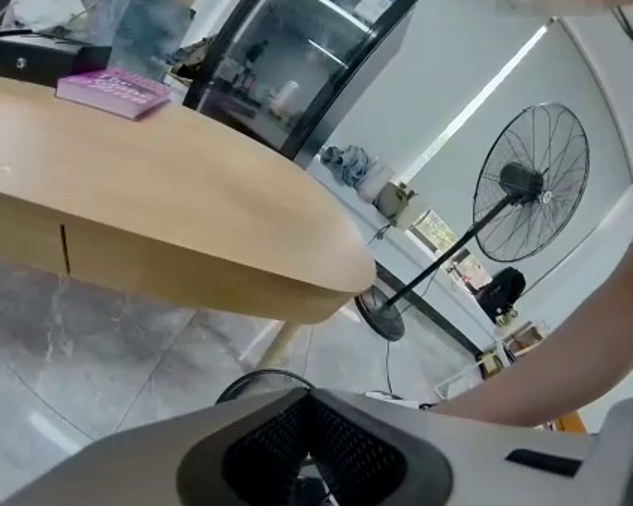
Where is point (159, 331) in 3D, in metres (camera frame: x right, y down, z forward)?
(-0.419, 0.201, 0.506)

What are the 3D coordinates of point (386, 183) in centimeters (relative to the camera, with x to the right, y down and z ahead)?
(44.9, -45.2, 141.4)

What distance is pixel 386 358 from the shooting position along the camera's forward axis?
1.061 meters

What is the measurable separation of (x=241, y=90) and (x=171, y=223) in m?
0.614

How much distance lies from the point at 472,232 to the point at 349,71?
0.923 m

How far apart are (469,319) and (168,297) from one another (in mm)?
2309

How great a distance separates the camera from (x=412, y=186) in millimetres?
1585

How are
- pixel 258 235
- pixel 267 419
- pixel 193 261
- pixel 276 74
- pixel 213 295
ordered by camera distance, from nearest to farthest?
pixel 267 419 < pixel 193 261 < pixel 213 295 < pixel 258 235 < pixel 276 74

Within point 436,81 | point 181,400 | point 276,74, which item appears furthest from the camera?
point 436,81

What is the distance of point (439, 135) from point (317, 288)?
1.641m

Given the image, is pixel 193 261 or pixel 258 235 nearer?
pixel 193 261

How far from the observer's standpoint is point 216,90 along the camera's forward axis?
1.909 ft

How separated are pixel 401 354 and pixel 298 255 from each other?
1.162 metres

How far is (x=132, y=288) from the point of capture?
20.4 cm

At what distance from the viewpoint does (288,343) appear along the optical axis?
1.652 ft

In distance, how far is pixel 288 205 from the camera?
0.401 m

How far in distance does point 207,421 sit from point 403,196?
155.0 cm

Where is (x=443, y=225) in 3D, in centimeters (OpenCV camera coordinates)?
(100.6, -23.5, 167.7)

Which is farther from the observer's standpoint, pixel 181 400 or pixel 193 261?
pixel 181 400

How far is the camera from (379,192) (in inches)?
55.91

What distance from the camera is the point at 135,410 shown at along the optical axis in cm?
34.1

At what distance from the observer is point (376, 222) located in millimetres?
1509

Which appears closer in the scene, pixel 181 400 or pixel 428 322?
pixel 181 400
